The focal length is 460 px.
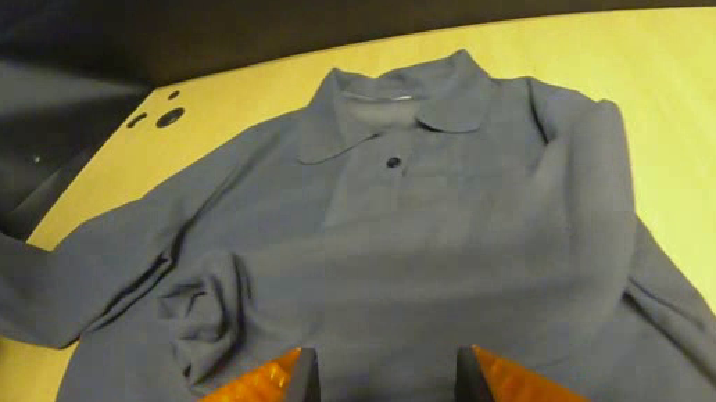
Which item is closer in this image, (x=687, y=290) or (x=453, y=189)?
(x=687, y=290)

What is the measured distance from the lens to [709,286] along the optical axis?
0.223 metres

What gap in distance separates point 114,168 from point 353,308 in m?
0.507

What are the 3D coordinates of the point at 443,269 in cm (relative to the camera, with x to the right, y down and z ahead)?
(5.9, 5.5, 30.5)

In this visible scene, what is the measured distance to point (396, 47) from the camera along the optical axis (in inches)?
23.72

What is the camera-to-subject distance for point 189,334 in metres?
0.269

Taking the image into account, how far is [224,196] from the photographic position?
47.3cm

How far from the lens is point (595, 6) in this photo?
1.640 ft

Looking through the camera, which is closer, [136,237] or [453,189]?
[453,189]

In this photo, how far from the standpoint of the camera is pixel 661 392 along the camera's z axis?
185 millimetres

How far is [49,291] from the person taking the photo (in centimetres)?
42.0

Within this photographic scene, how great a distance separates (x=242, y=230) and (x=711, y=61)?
56.3cm

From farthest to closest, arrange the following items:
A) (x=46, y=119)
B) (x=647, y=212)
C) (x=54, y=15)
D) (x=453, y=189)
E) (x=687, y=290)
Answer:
(x=46, y=119), (x=54, y=15), (x=453, y=189), (x=647, y=212), (x=687, y=290)

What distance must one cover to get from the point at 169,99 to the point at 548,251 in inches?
27.80

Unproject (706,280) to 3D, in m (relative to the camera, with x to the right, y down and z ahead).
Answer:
(0.230, 0.066, 0.226)

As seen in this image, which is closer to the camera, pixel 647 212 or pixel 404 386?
pixel 404 386

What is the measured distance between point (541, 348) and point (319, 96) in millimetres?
412

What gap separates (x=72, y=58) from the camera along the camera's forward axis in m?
0.658

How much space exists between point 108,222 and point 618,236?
526 millimetres

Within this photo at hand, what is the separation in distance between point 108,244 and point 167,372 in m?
0.218

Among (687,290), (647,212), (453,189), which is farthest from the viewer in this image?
(453,189)

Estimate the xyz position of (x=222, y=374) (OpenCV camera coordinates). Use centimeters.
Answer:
(-9.5, 14.1, 28.4)

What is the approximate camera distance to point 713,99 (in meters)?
0.334
